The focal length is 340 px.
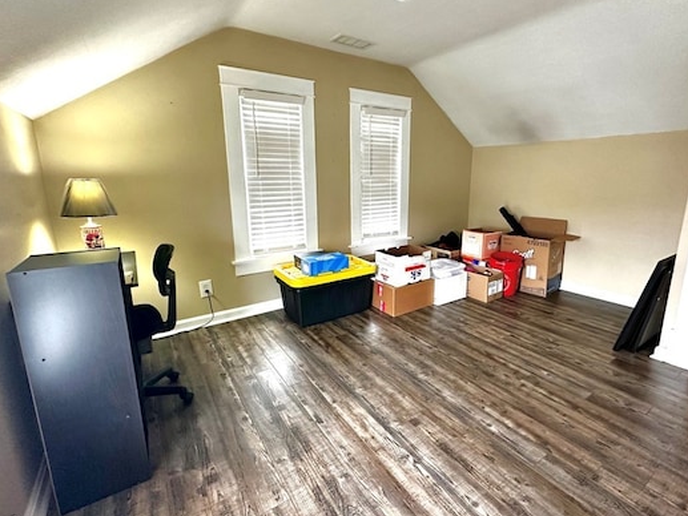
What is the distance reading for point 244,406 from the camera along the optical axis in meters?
2.12

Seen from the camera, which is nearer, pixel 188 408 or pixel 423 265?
pixel 188 408

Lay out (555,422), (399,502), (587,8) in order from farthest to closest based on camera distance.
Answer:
(587,8), (555,422), (399,502)

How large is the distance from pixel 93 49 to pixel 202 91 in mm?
1073

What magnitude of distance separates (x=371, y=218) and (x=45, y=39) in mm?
2946

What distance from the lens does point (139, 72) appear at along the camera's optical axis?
2.63m

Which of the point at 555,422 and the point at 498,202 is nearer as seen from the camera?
the point at 555,422

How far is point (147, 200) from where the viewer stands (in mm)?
2791

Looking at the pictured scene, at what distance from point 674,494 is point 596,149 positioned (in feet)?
10.2

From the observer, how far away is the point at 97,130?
2.56 metres

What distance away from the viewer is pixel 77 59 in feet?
5.99

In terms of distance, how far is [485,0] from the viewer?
86.3 inches

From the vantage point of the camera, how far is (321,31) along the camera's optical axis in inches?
111

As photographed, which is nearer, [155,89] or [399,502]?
[399,502]

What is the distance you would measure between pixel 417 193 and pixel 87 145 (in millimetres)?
3176

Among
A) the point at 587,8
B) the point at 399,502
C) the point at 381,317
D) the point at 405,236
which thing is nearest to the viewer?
the point at 399,502

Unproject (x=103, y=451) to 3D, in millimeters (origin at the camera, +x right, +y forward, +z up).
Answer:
(-998, 1560, -810)

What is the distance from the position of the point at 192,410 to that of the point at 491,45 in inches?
142

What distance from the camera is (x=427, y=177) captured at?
166 inches

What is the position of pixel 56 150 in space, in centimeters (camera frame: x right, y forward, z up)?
(-192, 247, 73)

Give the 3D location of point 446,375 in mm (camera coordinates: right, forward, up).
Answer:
(710, 2299, -798)

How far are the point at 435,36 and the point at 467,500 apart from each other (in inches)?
129

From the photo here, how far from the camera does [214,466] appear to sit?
1711mm
